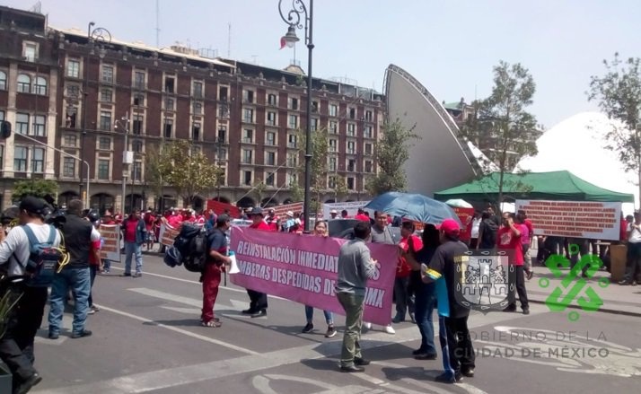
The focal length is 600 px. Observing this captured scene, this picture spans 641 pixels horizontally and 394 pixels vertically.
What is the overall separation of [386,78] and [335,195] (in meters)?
29.9

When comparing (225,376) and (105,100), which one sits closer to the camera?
(225,376)

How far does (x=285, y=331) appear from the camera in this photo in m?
9.00

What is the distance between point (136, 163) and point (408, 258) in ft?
208

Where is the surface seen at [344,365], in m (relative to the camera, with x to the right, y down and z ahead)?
(0.27, 1.93, 6.84)

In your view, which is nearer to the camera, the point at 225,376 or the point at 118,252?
the point at 225,376

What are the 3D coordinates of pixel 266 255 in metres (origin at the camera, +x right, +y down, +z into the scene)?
(-0.92, 0.99, 10.17)

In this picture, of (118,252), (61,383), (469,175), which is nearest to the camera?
(61,383)

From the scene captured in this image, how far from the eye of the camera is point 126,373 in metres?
6.56

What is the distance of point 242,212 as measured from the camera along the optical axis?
28578 millimetres

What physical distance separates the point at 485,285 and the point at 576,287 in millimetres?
8302

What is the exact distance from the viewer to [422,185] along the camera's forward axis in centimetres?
4462

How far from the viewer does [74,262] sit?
323 inches

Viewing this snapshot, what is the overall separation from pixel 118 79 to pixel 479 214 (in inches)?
2234

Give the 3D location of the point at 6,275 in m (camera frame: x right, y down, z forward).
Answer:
(-3.03, 0.76, 5.79)

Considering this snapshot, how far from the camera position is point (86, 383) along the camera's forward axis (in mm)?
6207

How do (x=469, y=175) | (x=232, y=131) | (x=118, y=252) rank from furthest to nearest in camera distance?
(x=232, y=131) → (x=469, y=175) → (x=118, y=252)

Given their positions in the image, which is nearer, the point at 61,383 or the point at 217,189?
the point at 61,383

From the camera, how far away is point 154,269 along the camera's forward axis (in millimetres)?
17516

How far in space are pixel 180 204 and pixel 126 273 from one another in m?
54.1

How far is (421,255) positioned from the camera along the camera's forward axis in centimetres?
762

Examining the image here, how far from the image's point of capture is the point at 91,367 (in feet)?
22.3

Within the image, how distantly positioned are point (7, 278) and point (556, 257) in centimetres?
1641
